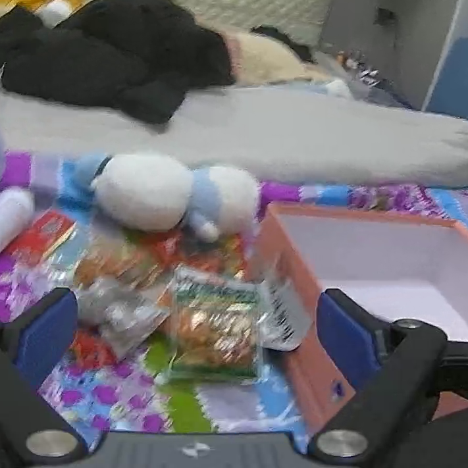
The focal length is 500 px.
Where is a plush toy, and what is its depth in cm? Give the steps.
Location: (150, 192)
Endpoints: (159, 231), (172, 158)
Apparent size = sqrt((172 - 159)^2 + (231 - 158)^2) = 74 px
Physical size: about 10.4 cm
Distance = focal length * physical size / apparent size = 500 * 10.4 / 74 = 70.3 cm
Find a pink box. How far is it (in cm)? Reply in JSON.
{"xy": [402, 266], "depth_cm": 72.7}
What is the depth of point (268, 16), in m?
2.166
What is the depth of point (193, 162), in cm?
83.7
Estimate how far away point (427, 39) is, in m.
2.138
